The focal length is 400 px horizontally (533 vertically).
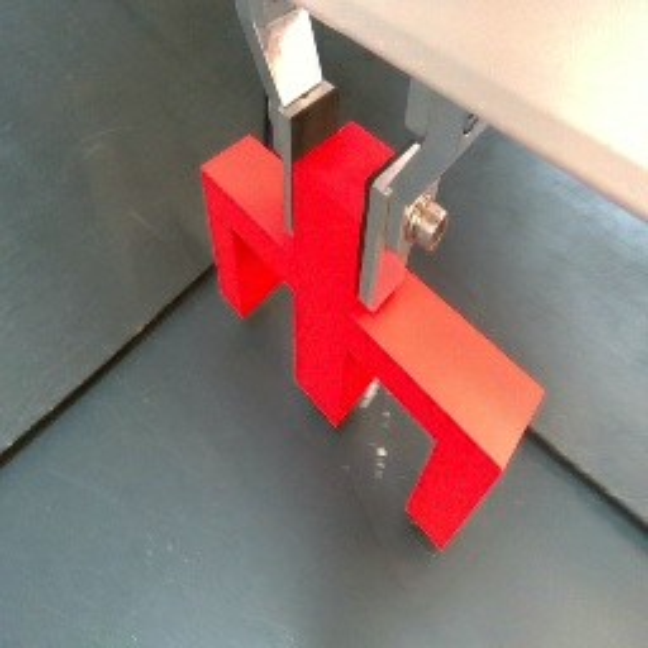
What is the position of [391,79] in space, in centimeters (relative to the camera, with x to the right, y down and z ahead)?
(4.7, -11.6, 24.6)

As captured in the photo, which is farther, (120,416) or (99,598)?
(120,416)

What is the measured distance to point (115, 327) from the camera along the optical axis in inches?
8.92

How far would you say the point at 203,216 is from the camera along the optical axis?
259 millimetres

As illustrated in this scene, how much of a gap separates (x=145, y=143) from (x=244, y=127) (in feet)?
0.23

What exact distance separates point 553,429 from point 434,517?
0.09m

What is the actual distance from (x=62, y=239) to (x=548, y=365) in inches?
10.34

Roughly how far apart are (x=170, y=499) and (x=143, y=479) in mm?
18

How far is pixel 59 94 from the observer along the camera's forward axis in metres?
0.21

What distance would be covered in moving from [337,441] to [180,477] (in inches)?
3.24

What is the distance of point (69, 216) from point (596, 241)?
275 mm

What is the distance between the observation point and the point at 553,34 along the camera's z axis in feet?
0.20

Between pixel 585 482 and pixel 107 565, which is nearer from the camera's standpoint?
pixel 107 565

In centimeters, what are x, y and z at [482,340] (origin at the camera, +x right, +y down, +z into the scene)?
(6.0, 0.4, 14.4)

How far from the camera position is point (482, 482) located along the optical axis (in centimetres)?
13.2

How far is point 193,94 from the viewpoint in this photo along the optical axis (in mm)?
255

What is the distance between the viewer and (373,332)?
0.14m

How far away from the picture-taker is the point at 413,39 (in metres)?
0.07

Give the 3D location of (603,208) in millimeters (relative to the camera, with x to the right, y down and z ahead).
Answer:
(143, -44, 195)

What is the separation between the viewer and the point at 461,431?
0.423 ft

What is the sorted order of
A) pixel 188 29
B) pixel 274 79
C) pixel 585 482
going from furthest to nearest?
pixel 188 29 → pixel 585 482 → pixel 274 79

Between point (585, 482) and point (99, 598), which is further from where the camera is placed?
point (585, 482)

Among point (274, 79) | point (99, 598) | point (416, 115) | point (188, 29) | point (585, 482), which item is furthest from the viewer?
point (188, 29)
